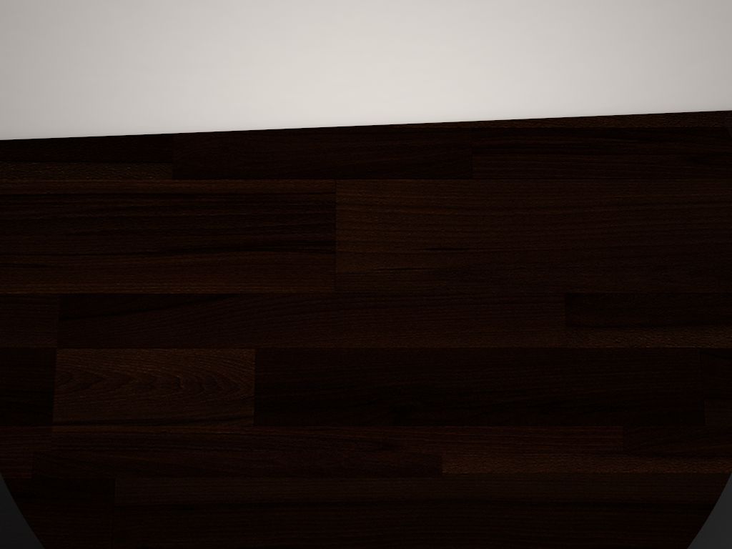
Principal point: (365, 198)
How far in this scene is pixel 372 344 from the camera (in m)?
0.47

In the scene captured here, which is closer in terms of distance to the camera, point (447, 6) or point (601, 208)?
point (447, 6)

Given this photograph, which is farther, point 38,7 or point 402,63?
point 402,63

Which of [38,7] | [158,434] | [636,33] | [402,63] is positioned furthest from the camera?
[158,434]

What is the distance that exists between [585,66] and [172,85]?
7.3 inches

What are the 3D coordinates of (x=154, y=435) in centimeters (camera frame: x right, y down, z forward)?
(-15, 17, 46)

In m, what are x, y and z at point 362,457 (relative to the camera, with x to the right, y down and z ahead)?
(0.00, 0.19, 0.46)

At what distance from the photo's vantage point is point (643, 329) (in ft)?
1.54

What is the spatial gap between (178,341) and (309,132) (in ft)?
0.61

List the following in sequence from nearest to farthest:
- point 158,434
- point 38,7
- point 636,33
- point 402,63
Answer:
point 38,7
point 636,33
point 402,63
point 158,434

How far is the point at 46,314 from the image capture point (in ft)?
1.54

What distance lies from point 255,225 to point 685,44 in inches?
12.5

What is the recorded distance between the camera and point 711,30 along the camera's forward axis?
0.24 m

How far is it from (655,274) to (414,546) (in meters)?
0.27

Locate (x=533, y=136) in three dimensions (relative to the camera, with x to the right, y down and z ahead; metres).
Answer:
(0.13, -0.05, 0.49)

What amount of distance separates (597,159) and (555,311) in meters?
0.12

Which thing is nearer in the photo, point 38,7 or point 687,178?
point 38,7

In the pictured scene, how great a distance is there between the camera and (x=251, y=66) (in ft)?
0.86

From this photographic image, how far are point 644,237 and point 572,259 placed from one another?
0.06 metres

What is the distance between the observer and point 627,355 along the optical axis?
1.53 ft

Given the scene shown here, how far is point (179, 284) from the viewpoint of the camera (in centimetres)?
47

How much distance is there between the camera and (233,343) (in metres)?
0.47

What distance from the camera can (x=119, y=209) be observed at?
48 cm
